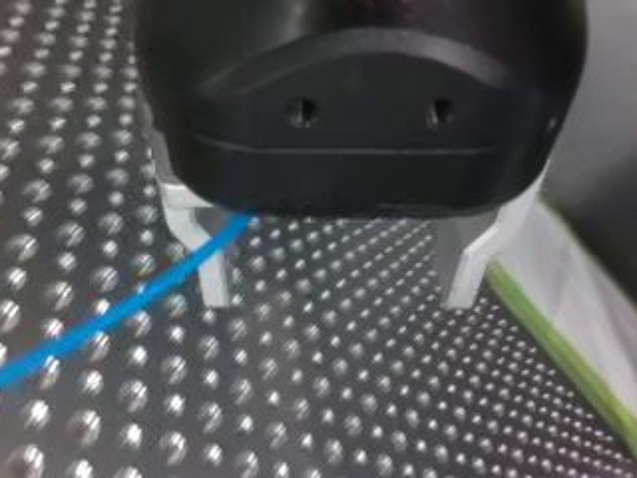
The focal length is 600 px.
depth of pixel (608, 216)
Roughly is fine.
40 inches.
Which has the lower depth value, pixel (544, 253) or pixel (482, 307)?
Pixel (482, 307).
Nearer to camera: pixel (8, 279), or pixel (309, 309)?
Pixel (8, 279).
